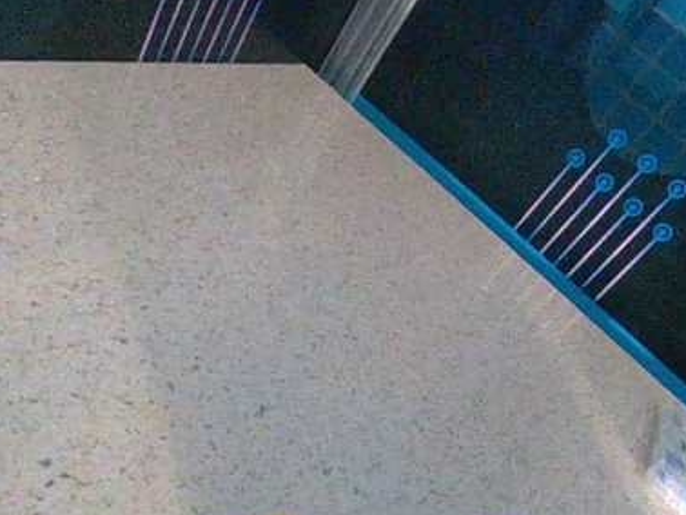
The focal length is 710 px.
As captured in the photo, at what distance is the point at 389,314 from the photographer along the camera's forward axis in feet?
1.57

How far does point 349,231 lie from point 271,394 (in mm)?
199

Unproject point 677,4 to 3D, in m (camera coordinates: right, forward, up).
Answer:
(0.296, 0.623, 0.224)

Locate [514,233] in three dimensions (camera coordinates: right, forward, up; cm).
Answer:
(18.0, 73.9, 2.5)

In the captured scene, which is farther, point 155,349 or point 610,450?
point 610,450

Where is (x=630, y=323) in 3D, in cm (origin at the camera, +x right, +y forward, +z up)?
(29.2, 70.2, -6.7)

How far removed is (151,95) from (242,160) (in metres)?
0.08

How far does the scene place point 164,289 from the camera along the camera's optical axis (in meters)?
0.38

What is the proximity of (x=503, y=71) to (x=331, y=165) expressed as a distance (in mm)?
233

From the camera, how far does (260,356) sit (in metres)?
0.38

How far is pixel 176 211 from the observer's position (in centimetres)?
43.7

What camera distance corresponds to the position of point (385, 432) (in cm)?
38.4

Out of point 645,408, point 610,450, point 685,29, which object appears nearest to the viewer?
point 610,450

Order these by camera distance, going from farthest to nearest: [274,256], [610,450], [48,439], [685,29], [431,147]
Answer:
[431,147] > [685,29] > [610,450] > [274,256] > [48,439]

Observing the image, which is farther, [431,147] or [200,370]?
[431,147]

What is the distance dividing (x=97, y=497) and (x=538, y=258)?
0.55 m

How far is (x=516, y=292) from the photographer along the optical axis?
2.002 feet

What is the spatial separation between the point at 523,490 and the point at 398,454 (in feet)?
0.29

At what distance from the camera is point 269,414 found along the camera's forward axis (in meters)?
0.35

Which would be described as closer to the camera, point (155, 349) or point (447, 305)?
point (155, 349)

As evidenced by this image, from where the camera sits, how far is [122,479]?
11.04 inches

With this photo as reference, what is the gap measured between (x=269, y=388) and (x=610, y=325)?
0.45 m

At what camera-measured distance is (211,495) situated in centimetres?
29.6
